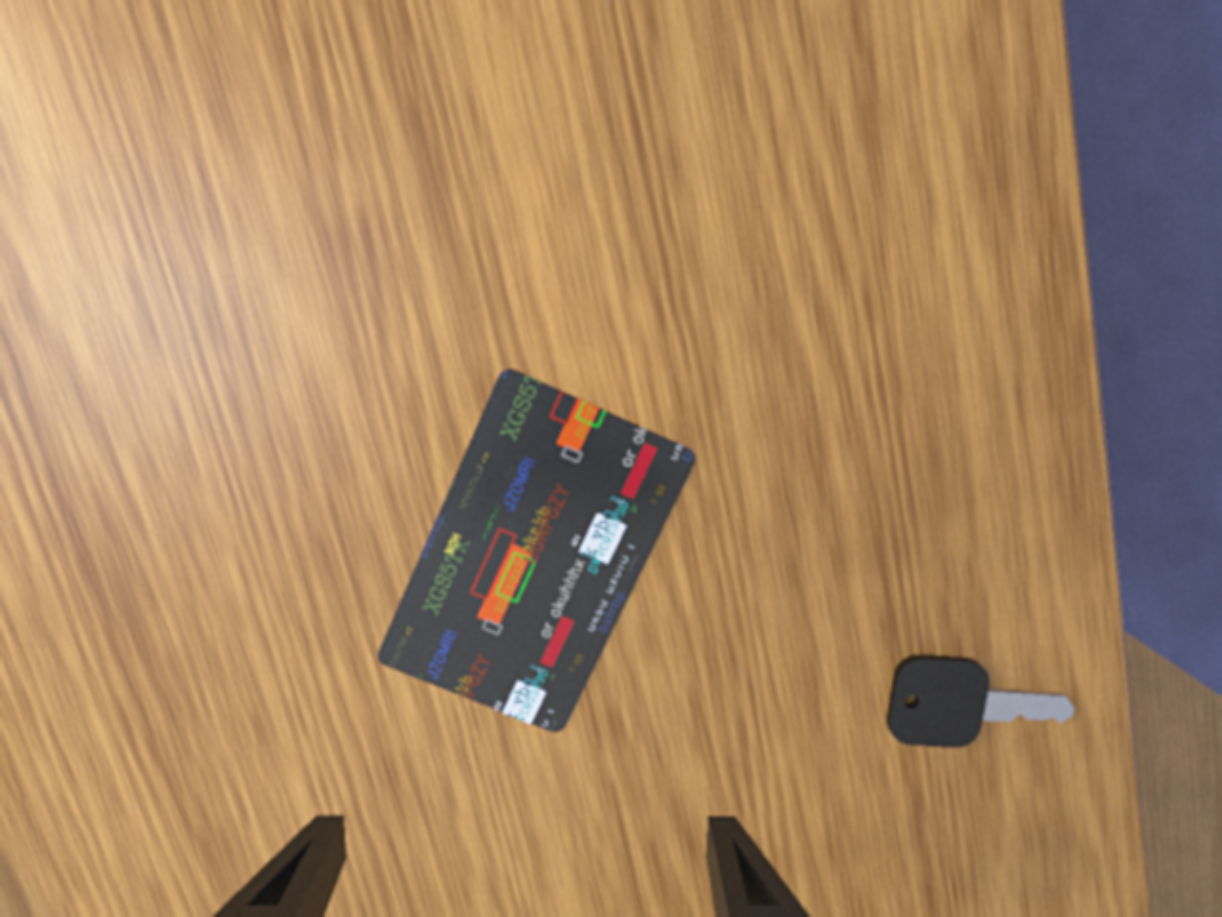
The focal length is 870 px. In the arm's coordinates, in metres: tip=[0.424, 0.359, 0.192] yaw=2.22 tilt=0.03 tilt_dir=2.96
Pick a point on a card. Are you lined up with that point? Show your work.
Card: pixel (535, 551)
Going straight down, the gripper lands at: (547, 607)
Error right in the image ≈ -0.003 m
Error up in the image ≈ 0.016 m
Image right, in the arm's axes = (cos(yaw), sin(yaw)) = (cos(2.22), sin(2.22)) = (-0.605, 0.797)
Image up, in the arm's axes = (-sin(yaw), cos(yaw)) = (-0.797, -0.605)
Move = error right × image right + error up × image up = -0.003 × (-0.605, 0.797) + 0.016 × (-0.797, -0.605) = (-0.011, -0.012) m
Target = tip + move = (0.424, 0.359) + (-0.011, -0.012) = (0.413, 0.347) m
Distance to move = √((-0.011)² + (-0.012)²) = 0.016 m
Lined up (within 0.02 m)? 0.016 < 0.02, so yes
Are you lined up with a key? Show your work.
Key: pixel (957, 702)
Going straight down, the gripper lands at: (547, 607)
Error right in the image ≈ 0.111 m
Error up in the image ≈ -0.026 m
Image right, in the arm's axes = (cos(yaw), sin(yaw)) = (cos(2.22), sin(2.22)) = (-0.605, 0.797)
Image up, in the arm's axes = (-sin(yaw), cos(yaw)) = (-0.797, -0.605)
Move = error right × image right + error up × image up = 0.111 × (-0.605, 0.797) + (-0.026) × (-0.797, -0.605) = (-0.046, 0.104) m
Target = tip + move = (0.424, 0.359) + (-0.046, 0.104) = (0.378, 0.463) m
Distance to move = √((-0.046)² + 0.104²) = 0.114 m
Lined up (within 0.02 m)? 0.114 ≥ 0.02, so no
